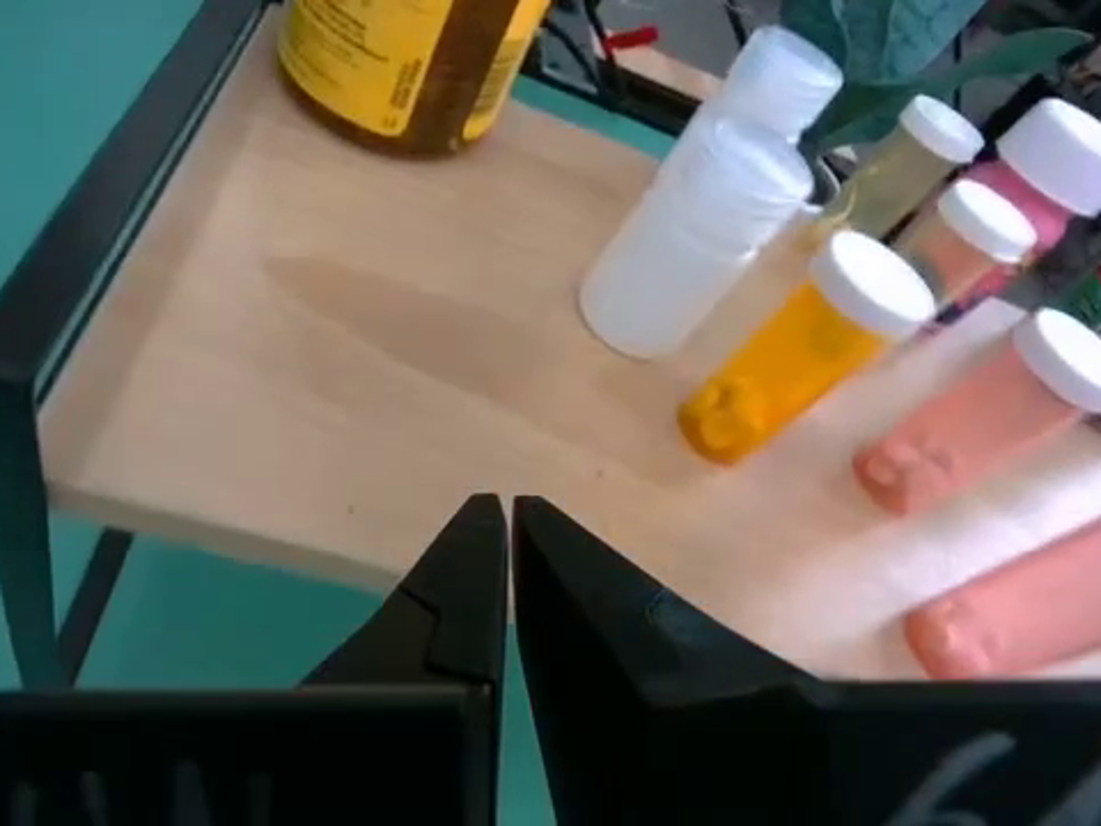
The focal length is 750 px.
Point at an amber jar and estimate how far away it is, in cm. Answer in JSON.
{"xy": [402, 67], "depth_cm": 19.4}
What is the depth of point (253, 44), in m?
0.228
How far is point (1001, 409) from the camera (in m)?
0.180
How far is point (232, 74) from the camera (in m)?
0.215
